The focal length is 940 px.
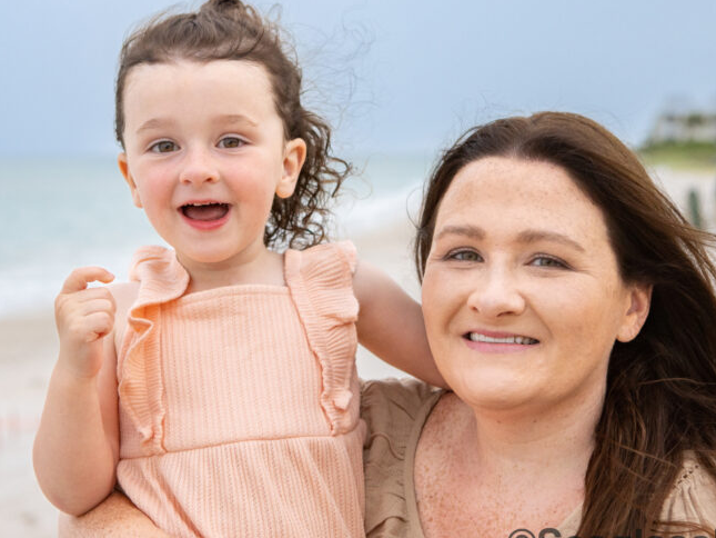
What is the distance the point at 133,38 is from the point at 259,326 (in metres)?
0.82

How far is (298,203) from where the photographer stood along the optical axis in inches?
112

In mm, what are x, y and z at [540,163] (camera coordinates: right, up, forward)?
(384, 223, 2017)

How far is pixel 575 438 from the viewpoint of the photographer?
210 cm

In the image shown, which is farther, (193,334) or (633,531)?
(193,334)

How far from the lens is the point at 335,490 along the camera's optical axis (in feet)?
7.20

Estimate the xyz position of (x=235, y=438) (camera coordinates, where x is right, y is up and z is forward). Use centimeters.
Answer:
(-28, -39, 216)

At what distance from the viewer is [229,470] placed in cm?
213

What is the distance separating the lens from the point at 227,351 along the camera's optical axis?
2.25m

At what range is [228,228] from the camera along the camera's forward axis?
221 centimetres

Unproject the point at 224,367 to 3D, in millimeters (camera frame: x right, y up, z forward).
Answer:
(-318, -234, 2231)

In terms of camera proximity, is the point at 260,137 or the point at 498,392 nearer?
the point at 498,392

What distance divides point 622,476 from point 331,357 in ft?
2.32

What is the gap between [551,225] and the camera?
193 centimetres

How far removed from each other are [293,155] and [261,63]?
0.26 meters

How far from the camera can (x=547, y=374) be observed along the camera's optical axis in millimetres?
1931

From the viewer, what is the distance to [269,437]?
2169 mm

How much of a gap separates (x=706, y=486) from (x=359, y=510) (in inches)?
30.6

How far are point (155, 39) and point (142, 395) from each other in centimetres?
87

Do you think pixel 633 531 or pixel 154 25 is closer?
pixel 633 531

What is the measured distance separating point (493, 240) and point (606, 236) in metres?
0.24
